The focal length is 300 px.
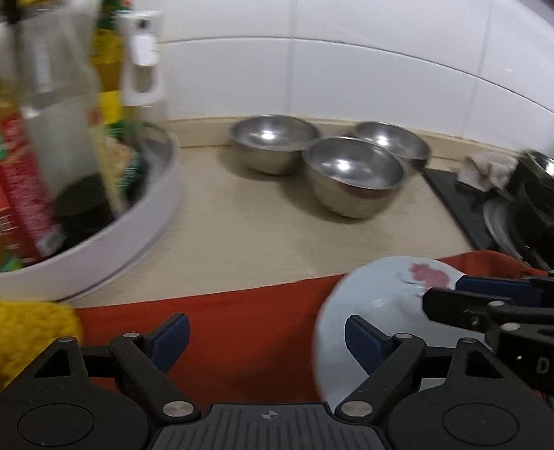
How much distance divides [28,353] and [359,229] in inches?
13.34

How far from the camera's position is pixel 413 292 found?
225 mm

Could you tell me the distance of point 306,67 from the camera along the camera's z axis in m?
0.399

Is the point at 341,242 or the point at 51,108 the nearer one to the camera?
the point at 51,108

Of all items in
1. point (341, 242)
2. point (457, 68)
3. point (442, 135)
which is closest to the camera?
point (341, 242)

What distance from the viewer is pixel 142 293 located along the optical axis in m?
0.242

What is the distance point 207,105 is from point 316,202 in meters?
0.228

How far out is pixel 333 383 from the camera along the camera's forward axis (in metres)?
0.164

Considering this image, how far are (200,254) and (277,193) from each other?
0.129 m

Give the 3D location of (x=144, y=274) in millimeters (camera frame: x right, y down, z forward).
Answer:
(-123, 44, 258)

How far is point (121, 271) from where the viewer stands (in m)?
0.252

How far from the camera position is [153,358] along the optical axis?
97 mm

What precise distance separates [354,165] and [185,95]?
26.8 cm

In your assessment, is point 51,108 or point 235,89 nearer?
point 51,108

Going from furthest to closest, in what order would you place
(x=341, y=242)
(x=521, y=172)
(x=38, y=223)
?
(x=521, y=172)
(x=341, y=242)
(x=38, y=223)

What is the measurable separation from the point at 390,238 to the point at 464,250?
99 millimetres

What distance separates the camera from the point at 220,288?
253mm

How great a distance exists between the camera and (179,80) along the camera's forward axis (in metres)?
0.393

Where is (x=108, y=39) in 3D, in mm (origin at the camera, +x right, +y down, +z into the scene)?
(-193, -224, 264)

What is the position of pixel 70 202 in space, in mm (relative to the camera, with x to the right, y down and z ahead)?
(-163, -21, 199)

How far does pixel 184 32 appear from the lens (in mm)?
347

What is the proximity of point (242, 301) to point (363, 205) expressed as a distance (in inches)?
5.92

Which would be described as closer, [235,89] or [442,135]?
[235,89]
